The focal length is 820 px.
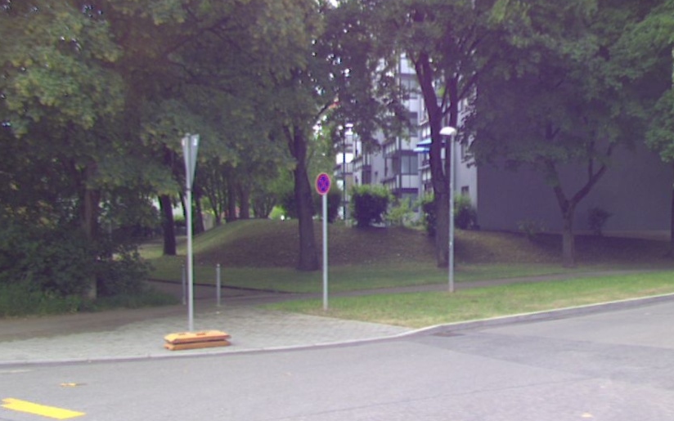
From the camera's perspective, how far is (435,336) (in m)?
12.6

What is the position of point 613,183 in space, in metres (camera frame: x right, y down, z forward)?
(15.50, -1.49, 44.30)

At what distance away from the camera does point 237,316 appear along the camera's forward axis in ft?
51.3

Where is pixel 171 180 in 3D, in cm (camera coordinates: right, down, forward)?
(-325, -58, 1679)

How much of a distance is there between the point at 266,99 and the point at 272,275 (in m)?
10.9

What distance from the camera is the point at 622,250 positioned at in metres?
41.6

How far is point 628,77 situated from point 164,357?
81.9ft

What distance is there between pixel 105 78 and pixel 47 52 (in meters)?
1.23

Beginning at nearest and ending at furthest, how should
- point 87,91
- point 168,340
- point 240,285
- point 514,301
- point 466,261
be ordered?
point 168,340 < point 87,91 < point 514,301 < point 240,285 < point 466,261

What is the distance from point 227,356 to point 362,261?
2681 cm

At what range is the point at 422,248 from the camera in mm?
39114

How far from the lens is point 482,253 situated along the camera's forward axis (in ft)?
128

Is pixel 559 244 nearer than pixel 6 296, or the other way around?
pixel 6 296

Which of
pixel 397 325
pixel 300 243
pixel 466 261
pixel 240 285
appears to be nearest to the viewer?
pixel 397 325

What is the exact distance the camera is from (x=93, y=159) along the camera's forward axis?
63.6ft

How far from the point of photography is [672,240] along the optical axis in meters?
45.0

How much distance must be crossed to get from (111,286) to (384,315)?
26.0ft

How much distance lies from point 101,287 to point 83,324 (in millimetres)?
4614

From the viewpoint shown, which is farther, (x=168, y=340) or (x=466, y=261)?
(x=466, y=261)

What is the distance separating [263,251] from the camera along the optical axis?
39089 millimetres

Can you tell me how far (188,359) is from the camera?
11050 mm

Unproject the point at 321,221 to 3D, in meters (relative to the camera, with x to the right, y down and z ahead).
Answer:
(-0.73, 0.59, 43.21)

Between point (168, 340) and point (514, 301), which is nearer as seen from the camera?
point (168, 340)
